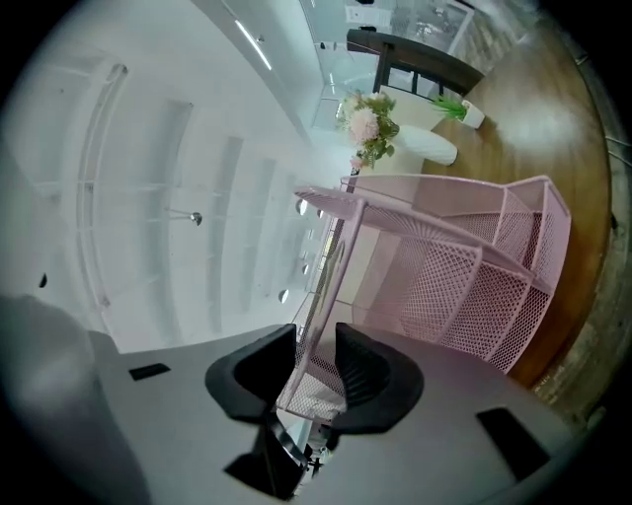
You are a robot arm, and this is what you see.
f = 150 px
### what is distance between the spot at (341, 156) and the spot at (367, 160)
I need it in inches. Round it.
120 inches

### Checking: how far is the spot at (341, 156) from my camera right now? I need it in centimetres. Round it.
282 centimetres

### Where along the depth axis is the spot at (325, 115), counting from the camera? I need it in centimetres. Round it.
257 centimetres

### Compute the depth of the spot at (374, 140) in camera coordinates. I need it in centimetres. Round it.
31 centimetres

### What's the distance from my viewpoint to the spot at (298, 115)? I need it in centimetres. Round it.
191 centimetres

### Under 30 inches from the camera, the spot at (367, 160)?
Yes

